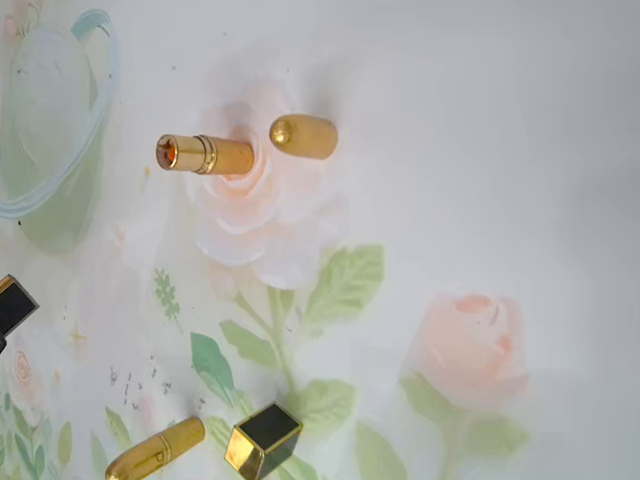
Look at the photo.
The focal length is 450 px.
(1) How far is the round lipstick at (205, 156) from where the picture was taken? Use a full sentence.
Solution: Relative to the camera, the round lipstick at (205, 156) sits at a depth of 22.6 centimeters.
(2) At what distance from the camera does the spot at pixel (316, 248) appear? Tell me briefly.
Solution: The depth of the spot at pixel (316, 248) is 24.5 centimeters.
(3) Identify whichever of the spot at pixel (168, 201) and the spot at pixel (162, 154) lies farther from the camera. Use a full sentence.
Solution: Ranking the spot at pixel (168, 201) and the spot at pixel (162, 154) by depth, the farther comes out as the spot at pixel (168, 201).
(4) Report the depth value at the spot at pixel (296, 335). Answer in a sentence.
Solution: The camera's distance to the spot at pixel (296, 335) comes out to 25.6 centimeters.
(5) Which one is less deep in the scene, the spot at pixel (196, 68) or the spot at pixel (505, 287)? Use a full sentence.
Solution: Of the spot at pixel (196, 68) and the spot at pixel (505, 287), the shallower in depth is the spot at pixel (505, 287).
